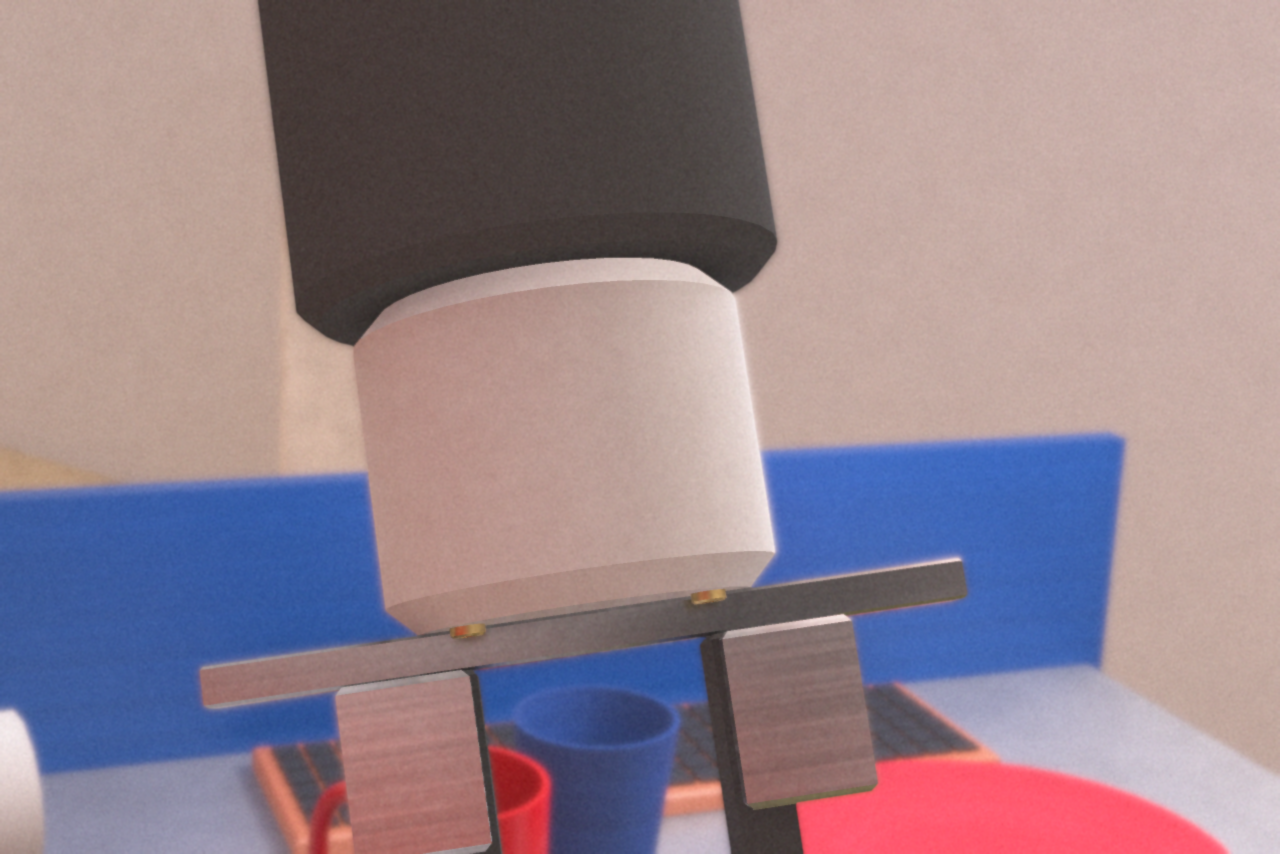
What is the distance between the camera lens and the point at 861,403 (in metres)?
3.305

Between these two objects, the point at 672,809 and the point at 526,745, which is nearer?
the point at 526,745

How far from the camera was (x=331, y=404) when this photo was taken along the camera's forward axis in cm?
342.6

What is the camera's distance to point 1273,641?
2.952 m

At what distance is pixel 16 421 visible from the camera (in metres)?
4.688

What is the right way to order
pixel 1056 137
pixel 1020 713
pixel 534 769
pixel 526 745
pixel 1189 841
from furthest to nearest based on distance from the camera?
pixel 1056 137 > pixel 1020 713 > pixel 1189 841 > pixel 526 745 > pixel 534 769

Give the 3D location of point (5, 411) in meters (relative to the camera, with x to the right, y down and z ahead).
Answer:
(-1.548, -0.038, 4.707)

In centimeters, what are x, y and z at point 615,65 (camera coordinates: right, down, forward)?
(-0.3, -4.8, 25.7)

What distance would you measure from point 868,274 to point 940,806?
220.0cm

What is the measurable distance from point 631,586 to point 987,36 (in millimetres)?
2932

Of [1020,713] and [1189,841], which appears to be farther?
[1020,713]

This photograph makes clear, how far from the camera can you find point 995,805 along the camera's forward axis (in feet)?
3.683

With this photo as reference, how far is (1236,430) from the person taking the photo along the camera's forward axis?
2932 mm

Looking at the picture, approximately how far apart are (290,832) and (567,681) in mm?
249

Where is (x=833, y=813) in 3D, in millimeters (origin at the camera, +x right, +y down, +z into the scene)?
(110, 219, 1093)

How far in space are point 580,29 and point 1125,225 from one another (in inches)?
111.80

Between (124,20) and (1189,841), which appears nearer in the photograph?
(1189,841)

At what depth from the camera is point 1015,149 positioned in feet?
10.059

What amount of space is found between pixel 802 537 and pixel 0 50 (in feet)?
12.193

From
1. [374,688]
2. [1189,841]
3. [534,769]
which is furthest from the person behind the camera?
[1189,841]

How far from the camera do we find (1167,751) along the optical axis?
123.7 centimetres

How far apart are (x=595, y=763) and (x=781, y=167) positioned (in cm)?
248.5

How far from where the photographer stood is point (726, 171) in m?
0.266
